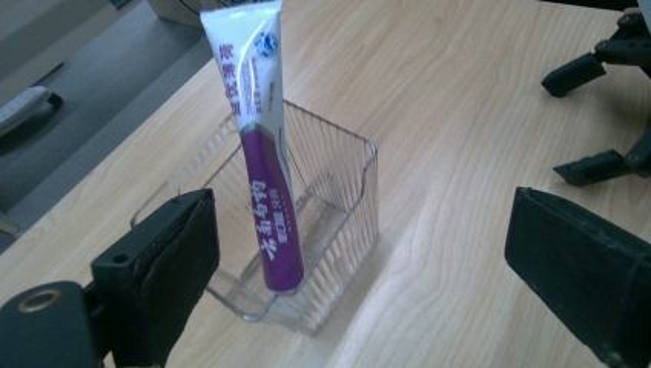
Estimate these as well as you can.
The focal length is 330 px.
[INFO] depth at the purple-and-white tube at pixel column 264, row 154 (cm): 18.8
[INFO] the point at column 367, row 40 distance from lens (cm): 39.6
[INFO] far object the point at column 539, row 238 vs the point at column 99, row 26: point at column 99, row 26
